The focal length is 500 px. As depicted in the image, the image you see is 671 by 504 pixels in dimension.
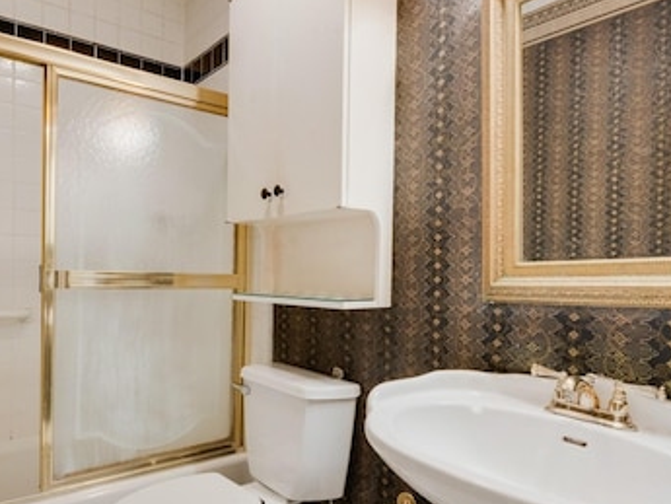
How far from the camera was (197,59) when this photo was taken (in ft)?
7.68

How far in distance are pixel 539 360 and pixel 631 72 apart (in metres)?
0.60

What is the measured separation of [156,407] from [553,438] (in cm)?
132

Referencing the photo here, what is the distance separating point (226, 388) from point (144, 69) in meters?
1.52

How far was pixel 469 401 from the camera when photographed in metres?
1.09

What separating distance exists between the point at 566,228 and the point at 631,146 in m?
0.19

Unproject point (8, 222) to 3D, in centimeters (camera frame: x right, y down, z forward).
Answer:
(-138, -12, 200)

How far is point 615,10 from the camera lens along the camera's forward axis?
110 centimetres

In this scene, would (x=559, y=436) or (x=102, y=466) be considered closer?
(x=559, y=436)

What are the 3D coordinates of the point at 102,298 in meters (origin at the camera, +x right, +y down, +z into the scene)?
(-0.79, 0.16, 1.61)

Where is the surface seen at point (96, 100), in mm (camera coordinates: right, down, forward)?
(-799, -498, 1627)

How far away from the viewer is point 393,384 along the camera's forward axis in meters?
1.12

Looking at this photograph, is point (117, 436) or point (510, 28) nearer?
point (510, 28)

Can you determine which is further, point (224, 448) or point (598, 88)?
point (224, 448)

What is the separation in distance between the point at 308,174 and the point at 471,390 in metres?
0.71

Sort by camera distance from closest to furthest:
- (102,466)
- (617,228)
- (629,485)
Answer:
(629,485) → (617,228) → (102,466)

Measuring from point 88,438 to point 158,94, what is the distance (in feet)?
3.96

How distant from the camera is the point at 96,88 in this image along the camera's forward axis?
5.31 ft

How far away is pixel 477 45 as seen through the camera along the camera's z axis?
1281mm

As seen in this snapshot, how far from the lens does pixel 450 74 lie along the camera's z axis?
1338 mm

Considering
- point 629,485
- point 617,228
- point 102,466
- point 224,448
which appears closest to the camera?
point 629,485

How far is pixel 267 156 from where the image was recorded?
1577mm

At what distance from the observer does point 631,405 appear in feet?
3.11
